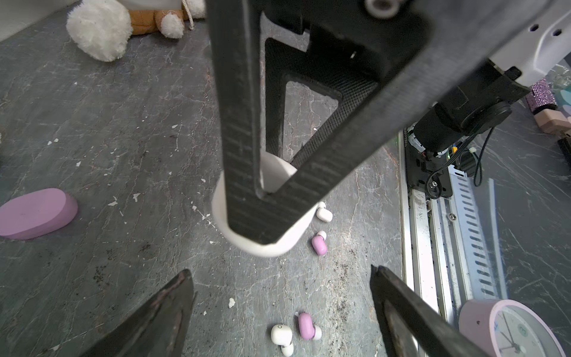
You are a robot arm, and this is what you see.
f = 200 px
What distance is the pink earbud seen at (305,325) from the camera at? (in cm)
Roughly 20.4 centimetres

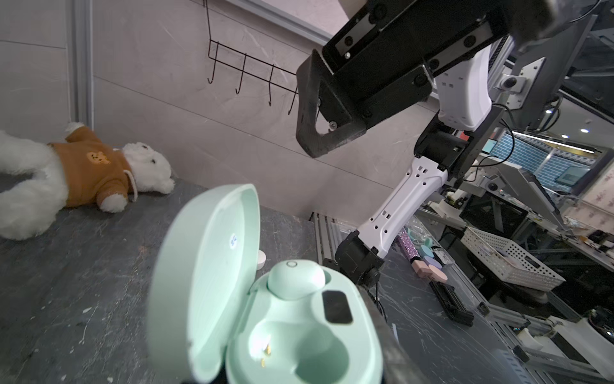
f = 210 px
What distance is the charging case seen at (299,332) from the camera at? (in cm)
Roughly 6.3 centimetres

